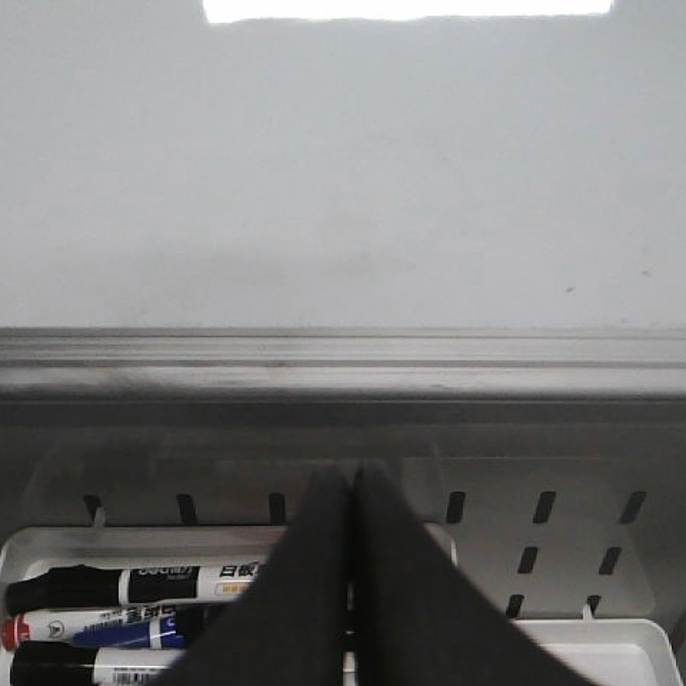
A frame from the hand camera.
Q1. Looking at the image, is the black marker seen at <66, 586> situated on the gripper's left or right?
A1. Left

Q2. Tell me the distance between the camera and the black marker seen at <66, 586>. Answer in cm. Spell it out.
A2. Thirty centimetres

